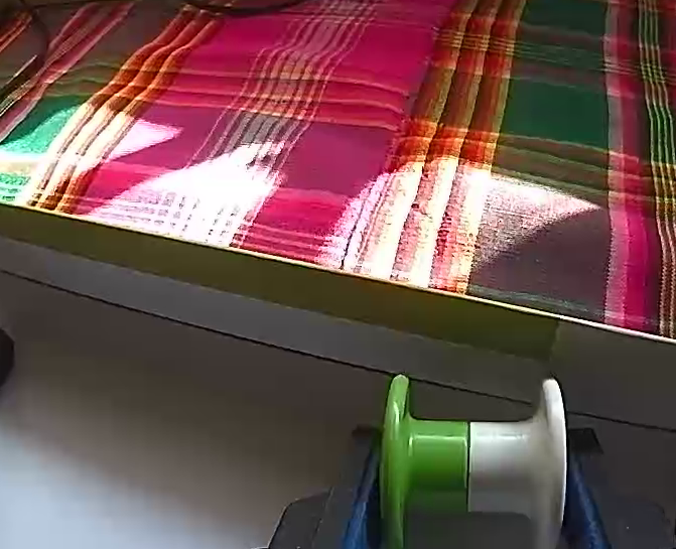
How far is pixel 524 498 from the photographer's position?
9.5 cm

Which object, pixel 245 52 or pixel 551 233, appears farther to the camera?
pixel 245 52

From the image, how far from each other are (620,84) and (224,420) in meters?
0.180

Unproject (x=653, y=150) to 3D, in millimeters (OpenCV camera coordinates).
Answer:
(102, -42, 183)

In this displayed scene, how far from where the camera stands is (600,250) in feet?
0.512

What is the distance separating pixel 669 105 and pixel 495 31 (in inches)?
3.05

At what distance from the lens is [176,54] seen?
245mm

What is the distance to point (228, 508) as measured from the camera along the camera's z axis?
0.415 ft

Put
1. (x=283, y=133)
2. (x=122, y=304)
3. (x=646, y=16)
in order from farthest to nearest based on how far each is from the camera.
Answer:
(x=646, y=16), (x=283, y=133), (x=122, y=304)

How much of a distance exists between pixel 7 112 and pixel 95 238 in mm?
151

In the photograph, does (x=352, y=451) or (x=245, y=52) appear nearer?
(x=352, y=451)

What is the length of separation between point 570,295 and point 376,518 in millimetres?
83

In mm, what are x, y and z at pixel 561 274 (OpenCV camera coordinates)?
(58, 0, 153)

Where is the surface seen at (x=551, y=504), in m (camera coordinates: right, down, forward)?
(0.033, 0.037, 0.091)

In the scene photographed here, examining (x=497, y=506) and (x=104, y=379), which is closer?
(x=497, y=506)

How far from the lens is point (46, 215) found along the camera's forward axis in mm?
139

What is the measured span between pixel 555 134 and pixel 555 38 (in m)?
0.065

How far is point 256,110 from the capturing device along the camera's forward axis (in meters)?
0.214

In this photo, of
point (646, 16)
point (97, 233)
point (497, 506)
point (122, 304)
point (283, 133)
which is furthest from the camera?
point (646, 16)

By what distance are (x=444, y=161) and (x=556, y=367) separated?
0.088 metres

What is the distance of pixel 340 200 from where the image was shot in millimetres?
180

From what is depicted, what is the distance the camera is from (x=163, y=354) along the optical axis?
15.1cm

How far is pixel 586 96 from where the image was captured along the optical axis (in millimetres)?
202
